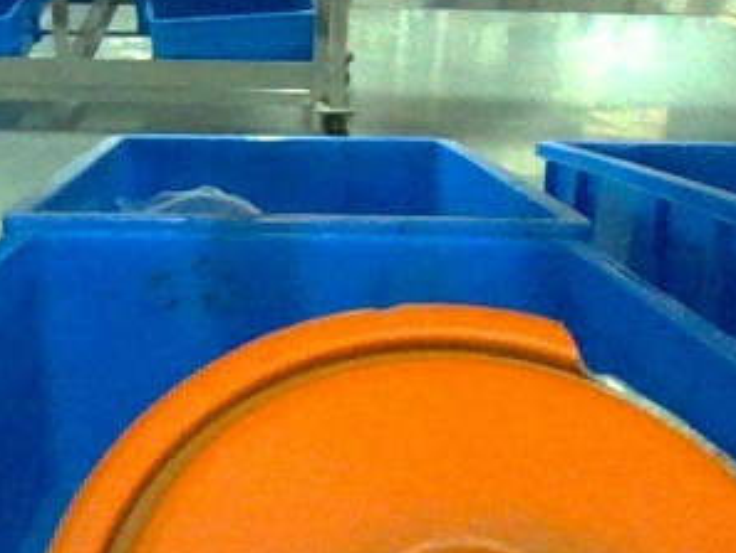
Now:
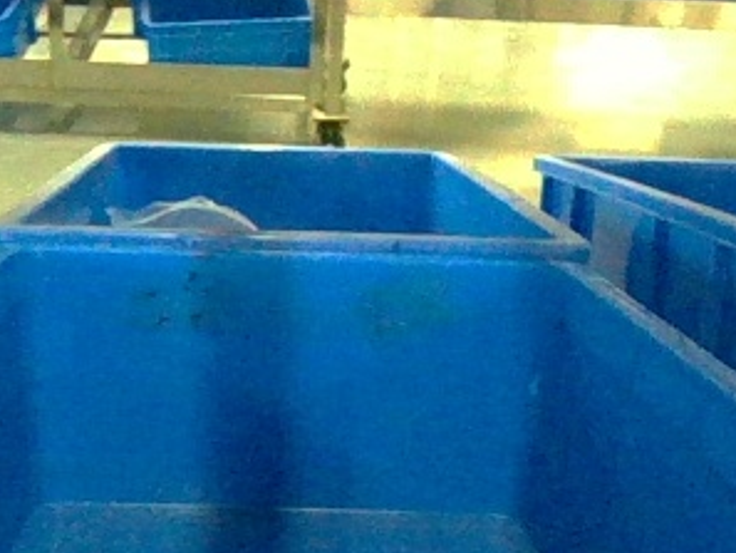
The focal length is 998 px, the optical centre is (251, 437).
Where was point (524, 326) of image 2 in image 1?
[528, 302]
